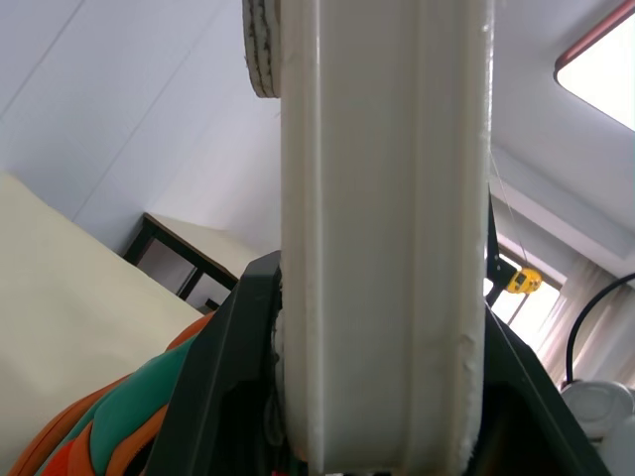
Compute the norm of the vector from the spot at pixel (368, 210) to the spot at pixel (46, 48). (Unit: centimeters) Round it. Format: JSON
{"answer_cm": 88}
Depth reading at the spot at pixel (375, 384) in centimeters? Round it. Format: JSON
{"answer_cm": 6}
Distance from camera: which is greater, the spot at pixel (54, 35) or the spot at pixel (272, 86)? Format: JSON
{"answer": "spot at pixel (54, 35)"}
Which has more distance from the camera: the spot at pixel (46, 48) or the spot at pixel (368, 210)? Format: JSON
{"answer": "spot at pixel (46, 48)"}
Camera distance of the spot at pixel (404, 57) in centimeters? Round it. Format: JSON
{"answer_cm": 6}
